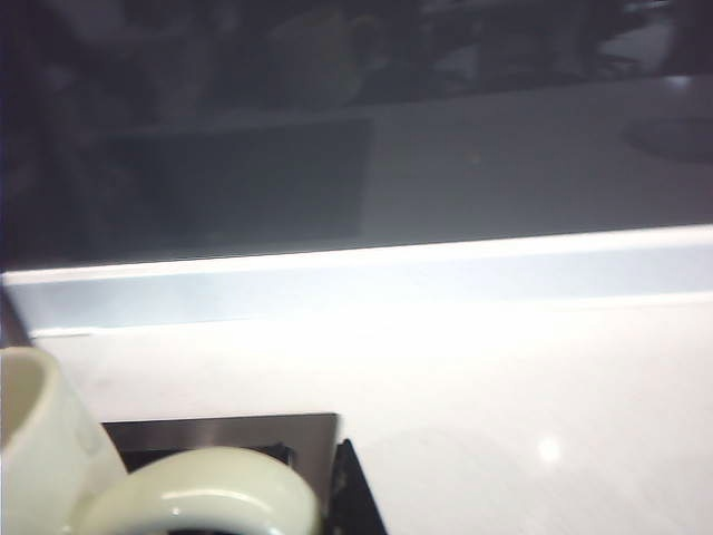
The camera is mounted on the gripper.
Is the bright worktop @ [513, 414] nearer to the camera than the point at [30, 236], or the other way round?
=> Pretty sure it's the bright worktop @ [513, 414].
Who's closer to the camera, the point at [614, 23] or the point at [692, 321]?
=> I'd say the point at [614, 23].
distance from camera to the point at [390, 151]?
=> The depth is 35.6 centimeters.
